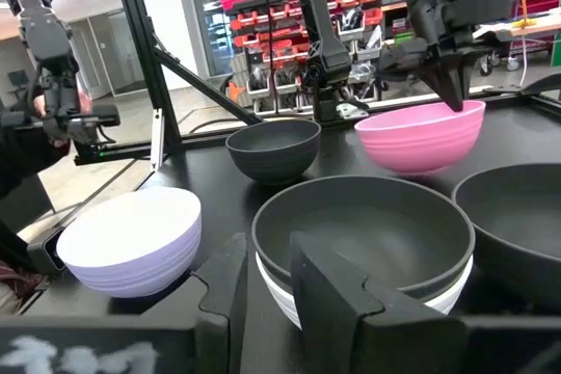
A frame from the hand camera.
Operator: Which way, and how far, should the hand shift sideways to be centered on the smooth pink bowl seen at (x=419, y=138) (inches)? Answer in JSON. Count right as positive.
Robot: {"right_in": 8.9}
Operator: Say the depth of the smooth pink bowl seen at (x=419, y=138). Report lengths in inches. Answer in JSON.
Robot: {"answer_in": 16.8}
Operator: How far must I push the gripper forward so the fingertips line up with the white bowl seen at (x=447, y=302) (inches)? Answer in JSON.
Robot: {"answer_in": 2.6}
Operator: In end-effector terms, how much left/right and up/down until the tool tip points at the white bowl seen at (x=447, y=302) (inches)? Answer in JSON. Count right and up as positive.
Robot: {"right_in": 4.6, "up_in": -3.1}
